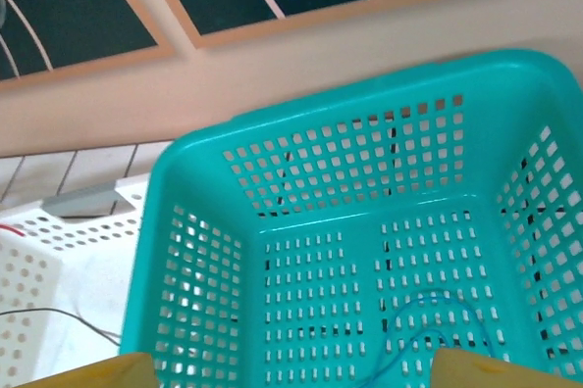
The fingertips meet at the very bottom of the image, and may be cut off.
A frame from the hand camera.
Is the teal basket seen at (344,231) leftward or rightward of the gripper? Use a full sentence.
To bring the tool in line with the teal basket seen at (344,231), nudge it right.
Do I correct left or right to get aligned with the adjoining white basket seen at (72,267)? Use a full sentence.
The adjoining white basket seen at (72,267) lies to the gripper's left.
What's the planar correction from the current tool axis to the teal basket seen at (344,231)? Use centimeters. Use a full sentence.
Aligning the claw with the teal basket seen at (344,231) in the gripper frame takes 4.7 cm to the right and 7.2 cm down.
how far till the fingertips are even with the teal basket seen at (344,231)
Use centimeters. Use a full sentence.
The gripper's remaining advance to be level with the teal basket seen at (344,231) is 21.6 cm.
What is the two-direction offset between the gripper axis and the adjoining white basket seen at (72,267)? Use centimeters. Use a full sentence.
The in-plane displacement from the gripper axis to the adjoining white basket seen at (72,267) amounts to 22.3 cm to the left and 14.3 cm down.
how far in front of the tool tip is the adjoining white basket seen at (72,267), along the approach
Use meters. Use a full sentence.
In the pointing direction, the distance still to close between the jaws and the adjoining white basket seen at (72,267) is 0.271 m.
